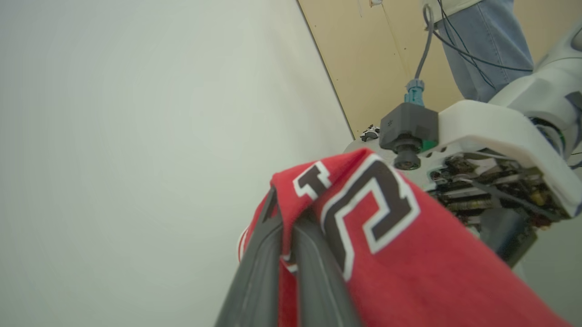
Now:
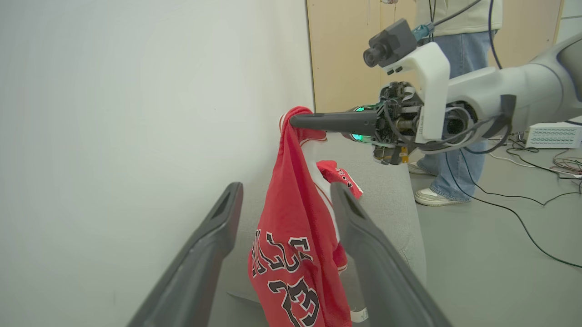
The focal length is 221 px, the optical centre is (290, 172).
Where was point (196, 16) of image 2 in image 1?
[222, 82]
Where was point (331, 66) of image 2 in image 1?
[350, 76]
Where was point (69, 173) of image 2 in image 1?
[160, 245]
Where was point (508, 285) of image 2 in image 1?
out of view
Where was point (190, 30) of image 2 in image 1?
[221, 95]
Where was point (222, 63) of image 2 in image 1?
[253, 113]
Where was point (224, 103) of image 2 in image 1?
[264, 146]
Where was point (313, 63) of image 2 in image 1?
[332, 80]
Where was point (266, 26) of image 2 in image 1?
[281, 66]
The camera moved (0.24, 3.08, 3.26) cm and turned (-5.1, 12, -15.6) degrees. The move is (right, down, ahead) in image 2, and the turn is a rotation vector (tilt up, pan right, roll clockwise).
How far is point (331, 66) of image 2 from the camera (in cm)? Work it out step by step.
Same point in image 1: (350, 76)
Lens distortion: small
With the camera's turn undone = (350, 76) rotated by (5.1, -12, 15.6) degrees = (330, 71)
Disparity in y = 71 - 66 = 5 px, too small to triangulate
Depth by eye ≈ 218.0 cm
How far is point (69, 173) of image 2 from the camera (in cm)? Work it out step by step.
Same point in image 1: (160, 245)
Lens distortion: too large to triangulate
Depth by eye ≈ 53.5 cm
